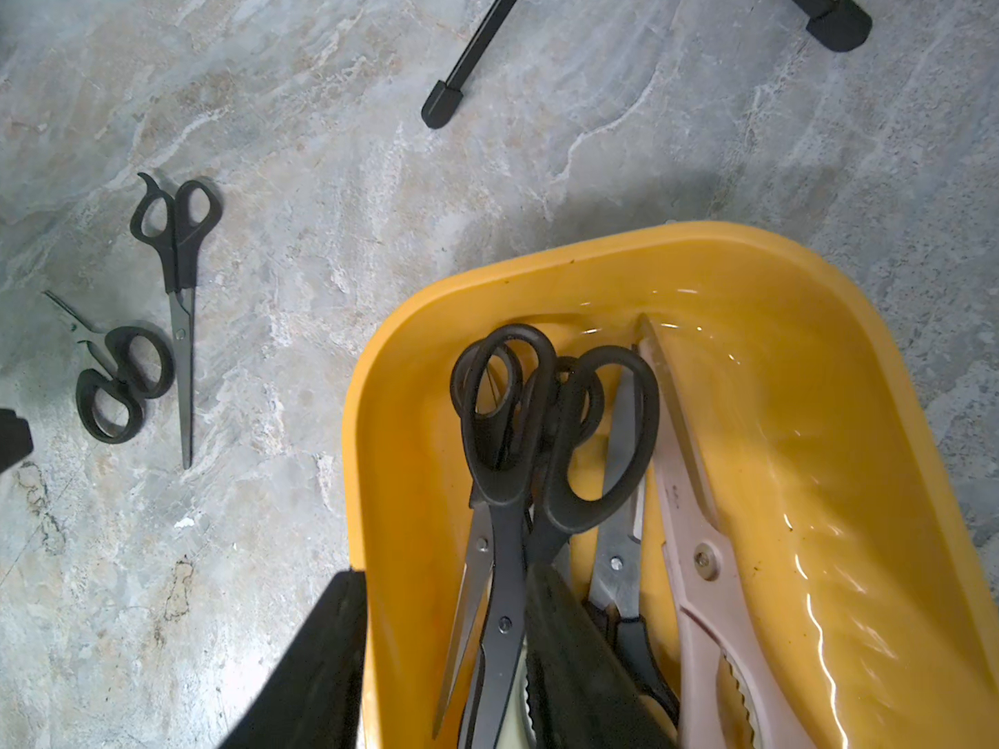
* **Image vertical correction to aim the jaws at the long black scissors @ 174,242:** Up
* **L/R of the long black scissors @ 174,242 w.r.t. gripper:** Left
* **forward fingertip travel left to the long black scissors @ 174,242:** 19.7cm
